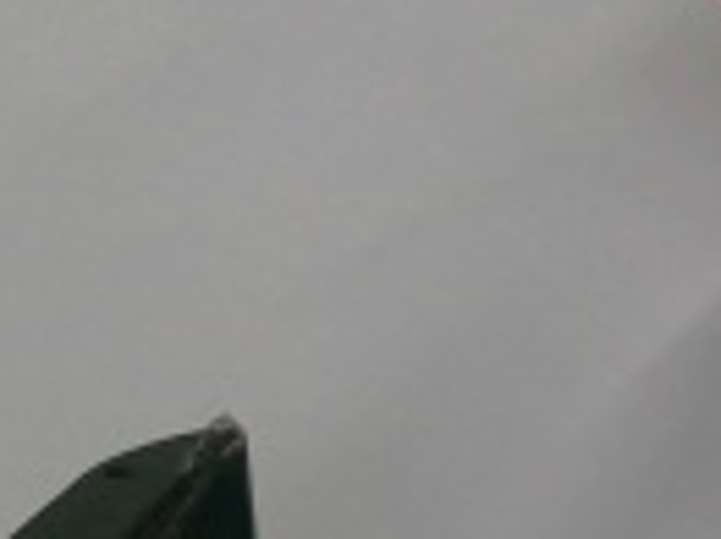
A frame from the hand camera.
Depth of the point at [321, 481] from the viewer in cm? 23.1 centimeters
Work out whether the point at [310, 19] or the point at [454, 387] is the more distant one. the point at [310, 19]
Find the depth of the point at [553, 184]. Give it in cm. 25.4 centimeters
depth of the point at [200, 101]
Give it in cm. 31.4 centimeters
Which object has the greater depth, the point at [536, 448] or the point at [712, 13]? the point at [712, 13]
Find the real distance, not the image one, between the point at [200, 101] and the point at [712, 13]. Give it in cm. 12.6 centimeters
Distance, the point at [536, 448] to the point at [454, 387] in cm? 2.3 centimeters
